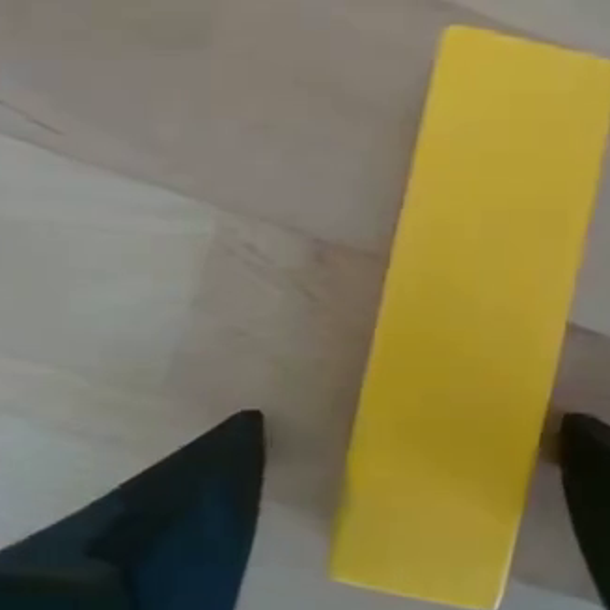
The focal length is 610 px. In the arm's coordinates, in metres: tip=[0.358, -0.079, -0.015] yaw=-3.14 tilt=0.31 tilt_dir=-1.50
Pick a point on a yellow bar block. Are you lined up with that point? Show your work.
Yellow bar block: pixel (482, 318)
Going straight down, the gripper lands at: (417, 433)
Gap right in the image ≈ 0.008 m
Gap up in the image ≈ 0.022 m
Image right, in the arm's axes = (cos(yaw), sin(yaw)) = (cos(-3.14), sin(-3.14)) = (-1.000, -0.002)
Image up, in the arm's axes = (-sin(yaw), cos(yaw)) = (0.002, -1.000)
Move = gap right × image right + gap up × image up = 0.008 × (-1.000, -0.002) + 0.022 × (0.002, -1.000) = (-0.008, -0.022) m
Goal = tip + move = (0.358, -0.079) + (-0.008, -0.022) = (0.350, -0.101) m
Distance to move = √((-0.008)² + (-0.022)²) = 0.023 m
Lined up (within 0.02 m)? 0.023 ≥ 0.02, so no
